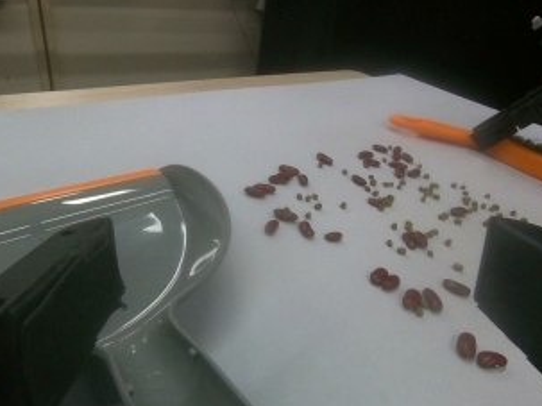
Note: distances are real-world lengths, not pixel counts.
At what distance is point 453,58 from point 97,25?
3.728ft

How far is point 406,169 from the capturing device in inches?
14.25

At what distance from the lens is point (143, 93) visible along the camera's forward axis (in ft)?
1.561

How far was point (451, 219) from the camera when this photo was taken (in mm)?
300

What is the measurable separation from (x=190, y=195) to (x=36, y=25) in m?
1.299

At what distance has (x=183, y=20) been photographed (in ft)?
4.863

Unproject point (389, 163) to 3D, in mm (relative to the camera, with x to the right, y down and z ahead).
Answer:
(109, -36, 365)

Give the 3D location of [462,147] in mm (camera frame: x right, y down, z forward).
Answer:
(212, -61, 437)

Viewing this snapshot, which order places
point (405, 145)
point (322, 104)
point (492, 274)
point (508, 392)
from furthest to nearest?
point (322, 104) → point (405, 145) → point (508, 392) → point (492, 274)

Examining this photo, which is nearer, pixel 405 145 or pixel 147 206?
pixel 147 206

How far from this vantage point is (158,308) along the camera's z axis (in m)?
0.179

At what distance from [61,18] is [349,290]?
1.420 metres

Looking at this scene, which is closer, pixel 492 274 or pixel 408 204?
pixel 492 274

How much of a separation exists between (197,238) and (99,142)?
5.93 inches

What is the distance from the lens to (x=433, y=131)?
1.430 ft

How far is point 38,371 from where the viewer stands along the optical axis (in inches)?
2.38

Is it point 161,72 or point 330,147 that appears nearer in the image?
point 330,147

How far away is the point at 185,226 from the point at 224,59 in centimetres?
158.1

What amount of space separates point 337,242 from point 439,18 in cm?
99.2

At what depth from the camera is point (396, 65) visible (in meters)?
1.155

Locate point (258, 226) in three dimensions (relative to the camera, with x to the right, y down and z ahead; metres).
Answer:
(-0.008, 0.015, 0.253)

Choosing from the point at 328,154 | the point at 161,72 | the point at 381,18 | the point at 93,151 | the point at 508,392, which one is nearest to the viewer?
the point at 508,392

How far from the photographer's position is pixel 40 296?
0.202ft
